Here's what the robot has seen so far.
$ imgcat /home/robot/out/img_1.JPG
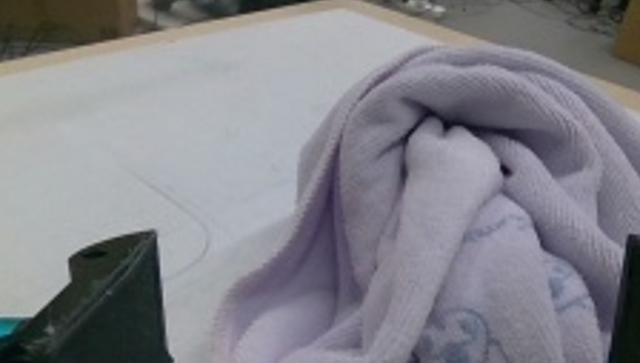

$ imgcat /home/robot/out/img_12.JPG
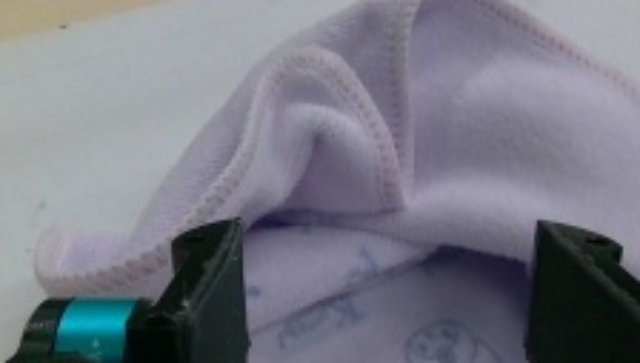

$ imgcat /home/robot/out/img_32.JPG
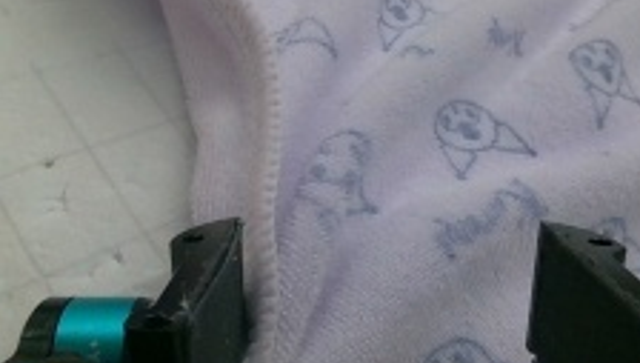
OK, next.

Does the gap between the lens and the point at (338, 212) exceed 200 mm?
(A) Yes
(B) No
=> (B)
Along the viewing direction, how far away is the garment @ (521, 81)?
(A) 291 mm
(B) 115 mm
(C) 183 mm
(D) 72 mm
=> (C)
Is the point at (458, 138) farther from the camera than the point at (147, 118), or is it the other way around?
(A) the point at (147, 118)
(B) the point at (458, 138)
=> (B)
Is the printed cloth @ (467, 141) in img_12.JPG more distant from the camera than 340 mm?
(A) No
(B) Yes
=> (A)
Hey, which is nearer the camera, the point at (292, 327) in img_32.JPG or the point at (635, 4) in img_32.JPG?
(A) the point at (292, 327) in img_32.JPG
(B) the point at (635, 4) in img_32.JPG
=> (A)
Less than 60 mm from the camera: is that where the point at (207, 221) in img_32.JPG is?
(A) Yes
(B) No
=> (B)
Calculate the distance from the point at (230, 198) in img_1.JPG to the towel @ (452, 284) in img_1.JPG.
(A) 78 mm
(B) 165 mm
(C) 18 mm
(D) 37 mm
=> (B)
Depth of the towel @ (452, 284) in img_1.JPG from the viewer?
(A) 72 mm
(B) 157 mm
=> (B)
